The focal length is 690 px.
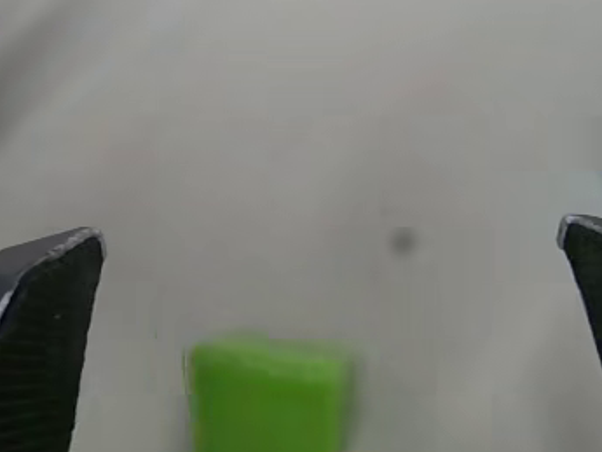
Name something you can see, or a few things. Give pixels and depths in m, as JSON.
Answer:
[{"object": "lime-green block", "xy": [269, 414], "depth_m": 0.130}]

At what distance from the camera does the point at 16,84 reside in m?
0.209

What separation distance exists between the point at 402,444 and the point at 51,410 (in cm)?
7.6

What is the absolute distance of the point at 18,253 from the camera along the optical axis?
3.27 inches

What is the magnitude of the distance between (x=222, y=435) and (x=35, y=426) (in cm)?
6.2

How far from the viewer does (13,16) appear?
0.753ft

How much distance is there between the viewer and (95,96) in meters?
0.202

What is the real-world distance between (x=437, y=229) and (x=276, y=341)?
0.046m

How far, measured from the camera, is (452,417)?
13.4cm

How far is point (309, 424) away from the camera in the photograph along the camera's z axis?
129mm

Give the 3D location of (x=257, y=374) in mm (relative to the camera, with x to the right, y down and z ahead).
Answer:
(-8, 27, 128)

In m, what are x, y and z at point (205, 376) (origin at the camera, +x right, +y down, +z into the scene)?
(-0.018, 0.028, 0.129)

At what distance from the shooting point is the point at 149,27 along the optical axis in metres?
0.218

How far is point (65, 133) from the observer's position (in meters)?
0.194
